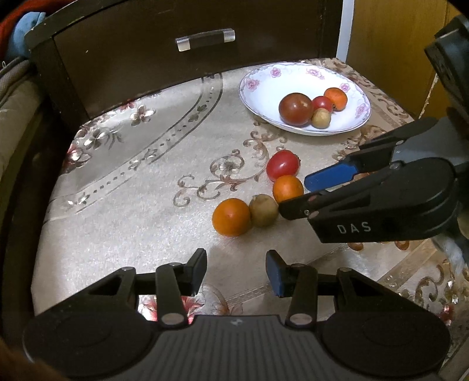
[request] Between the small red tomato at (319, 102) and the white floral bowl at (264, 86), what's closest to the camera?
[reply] the small red tomato
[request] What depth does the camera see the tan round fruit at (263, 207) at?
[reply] 7.1 in
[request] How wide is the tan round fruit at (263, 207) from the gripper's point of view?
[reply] 0.9 in
